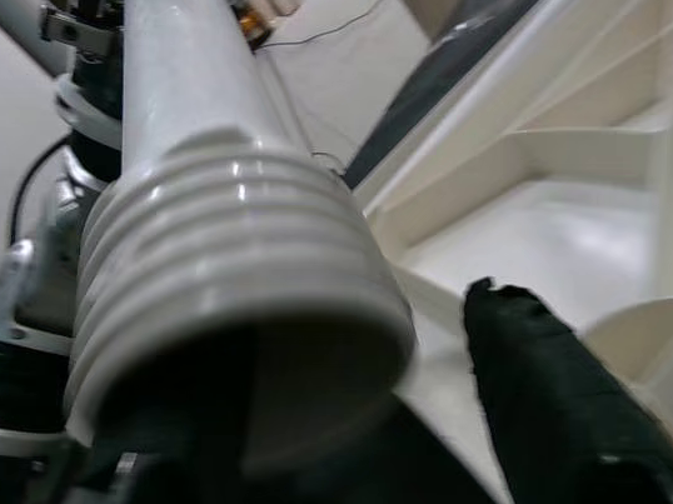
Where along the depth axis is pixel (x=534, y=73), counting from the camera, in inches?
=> 14.7 inches.
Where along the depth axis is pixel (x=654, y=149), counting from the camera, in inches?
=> 9.3 inches.
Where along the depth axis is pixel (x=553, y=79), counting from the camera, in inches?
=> 14.5 inches.
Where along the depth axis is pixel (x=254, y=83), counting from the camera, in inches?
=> 4.3 inches.
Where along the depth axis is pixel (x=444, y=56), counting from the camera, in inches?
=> 25.4 inches.
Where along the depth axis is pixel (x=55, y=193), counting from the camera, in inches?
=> 9.8 inches.
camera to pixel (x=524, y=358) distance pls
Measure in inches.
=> 3.0 inches.
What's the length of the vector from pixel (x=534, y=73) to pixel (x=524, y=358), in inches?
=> 13.9 inches.
